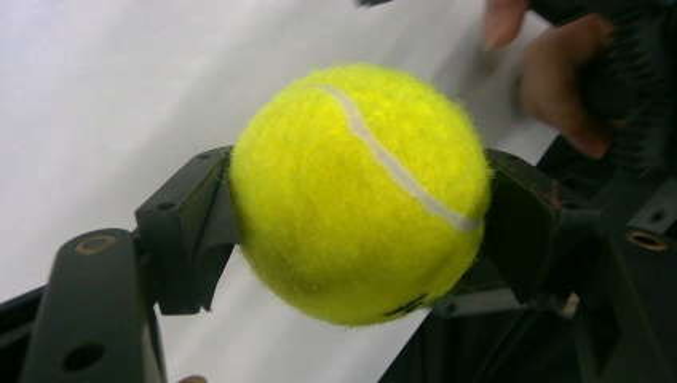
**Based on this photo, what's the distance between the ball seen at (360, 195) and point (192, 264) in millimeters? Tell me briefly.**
About 40 mm, straight-line.

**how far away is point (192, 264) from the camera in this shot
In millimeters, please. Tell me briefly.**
76 mm, roughly.

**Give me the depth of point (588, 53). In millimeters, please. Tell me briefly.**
About 160 mm.

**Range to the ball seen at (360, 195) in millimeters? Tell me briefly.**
71 mm, roughly.

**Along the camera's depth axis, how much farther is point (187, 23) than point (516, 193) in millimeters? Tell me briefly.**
It's 66 mm deeper.

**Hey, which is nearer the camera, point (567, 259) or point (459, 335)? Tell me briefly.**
Point (567, 259) sits closer.

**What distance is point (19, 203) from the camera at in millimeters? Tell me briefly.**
I'd say 144 mm.

